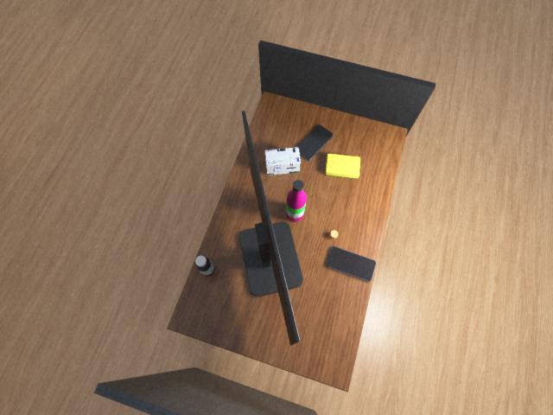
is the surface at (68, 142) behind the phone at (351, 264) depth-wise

Yes.

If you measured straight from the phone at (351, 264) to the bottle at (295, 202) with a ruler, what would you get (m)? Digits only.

0.28

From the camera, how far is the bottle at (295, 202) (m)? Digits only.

1.09

